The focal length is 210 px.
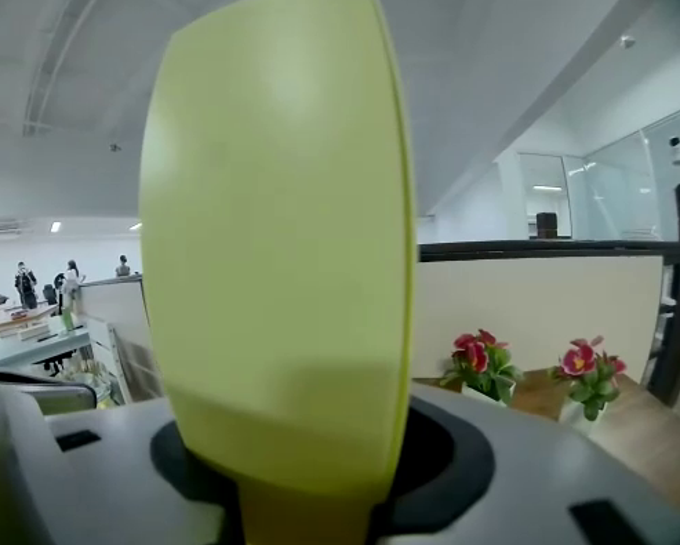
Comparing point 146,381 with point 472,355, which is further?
point 146,381

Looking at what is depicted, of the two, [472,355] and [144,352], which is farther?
[144,352]

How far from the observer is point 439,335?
38.6cm

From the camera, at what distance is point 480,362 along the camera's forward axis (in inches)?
9.88

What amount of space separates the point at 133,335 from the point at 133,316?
11.2cm

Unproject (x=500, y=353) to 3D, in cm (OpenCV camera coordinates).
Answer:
(22.8, 11.2, 24.7)

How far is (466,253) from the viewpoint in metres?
0.37

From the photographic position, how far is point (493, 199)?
2.63 metres

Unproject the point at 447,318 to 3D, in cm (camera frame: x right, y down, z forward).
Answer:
(21.0, 8.7, 38.0)

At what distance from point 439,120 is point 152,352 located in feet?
14.11

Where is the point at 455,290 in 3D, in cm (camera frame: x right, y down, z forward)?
(22.0, 3.3, 37.2)

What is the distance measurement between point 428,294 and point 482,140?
2.74 m

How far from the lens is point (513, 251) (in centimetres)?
34.8

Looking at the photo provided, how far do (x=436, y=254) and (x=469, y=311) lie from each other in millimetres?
127

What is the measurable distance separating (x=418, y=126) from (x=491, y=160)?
1.50m

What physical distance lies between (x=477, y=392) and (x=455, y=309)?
16.1 centimetres

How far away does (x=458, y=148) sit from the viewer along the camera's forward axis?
2613 millimetres

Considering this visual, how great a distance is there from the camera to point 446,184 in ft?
11.86

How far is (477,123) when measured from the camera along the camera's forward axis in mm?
1948

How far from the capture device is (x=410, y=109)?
275.1cm
